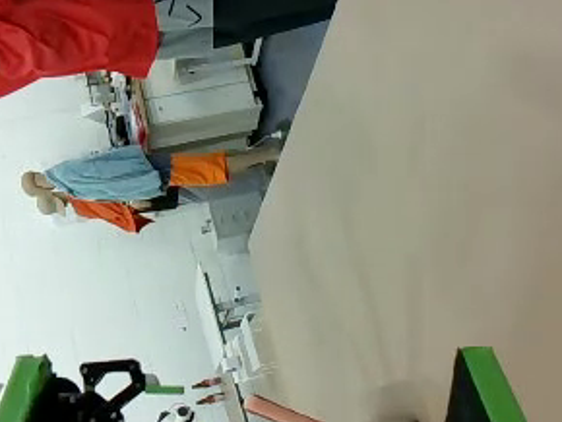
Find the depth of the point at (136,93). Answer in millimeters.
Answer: The range from the camera to the point at (136,93) is 4421 millimeters.
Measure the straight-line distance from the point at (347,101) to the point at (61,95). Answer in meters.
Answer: The vector from the point at (347,101) to the point at (61,95) has a length of 4.884 meters.
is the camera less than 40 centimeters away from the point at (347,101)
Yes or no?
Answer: no
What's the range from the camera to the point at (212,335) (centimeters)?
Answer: The z-distance from the camera to the point at (212,335) is 465.4 centimeters.
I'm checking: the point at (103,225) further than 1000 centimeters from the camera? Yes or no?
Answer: no
